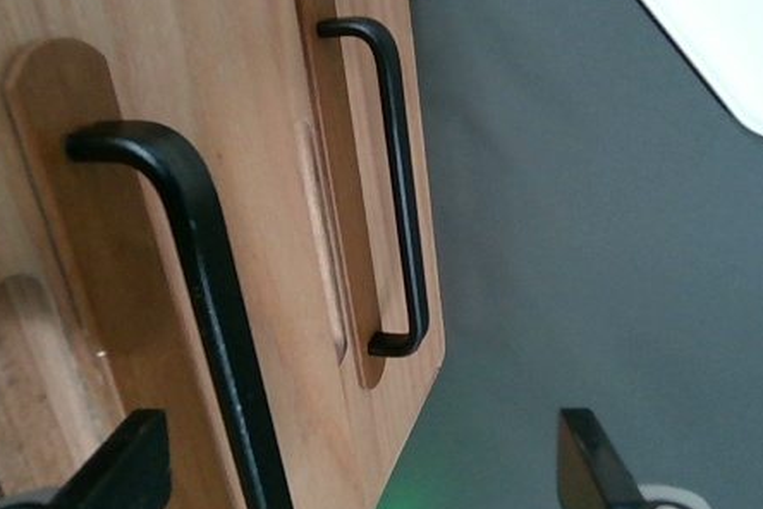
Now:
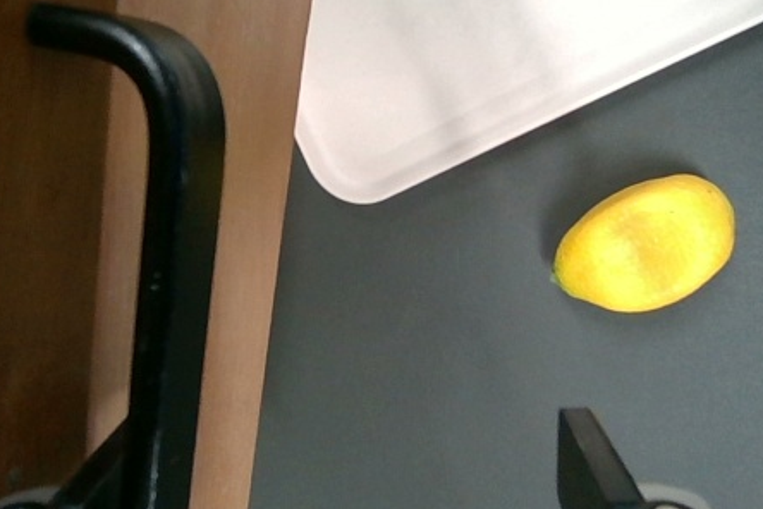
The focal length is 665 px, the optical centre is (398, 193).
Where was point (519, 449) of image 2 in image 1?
out of view
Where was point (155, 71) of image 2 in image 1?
moved
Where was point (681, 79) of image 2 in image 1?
out of view
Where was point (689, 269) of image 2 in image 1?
out of view
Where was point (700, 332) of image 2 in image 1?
out of view
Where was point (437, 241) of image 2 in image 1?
out of view
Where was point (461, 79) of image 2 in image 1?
out of view
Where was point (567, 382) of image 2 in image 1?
out of view
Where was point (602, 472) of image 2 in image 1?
on the gripper
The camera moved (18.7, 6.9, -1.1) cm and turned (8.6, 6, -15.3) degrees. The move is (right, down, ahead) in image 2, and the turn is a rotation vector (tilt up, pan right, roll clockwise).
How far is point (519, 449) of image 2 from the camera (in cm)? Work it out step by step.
In image 1: out of view, so can't triangulate
Depth ≈ 37.0 cm
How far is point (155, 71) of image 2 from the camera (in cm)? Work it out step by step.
In image 1: it moved, so can't triangulate
Depth ≈ 10.0 cm
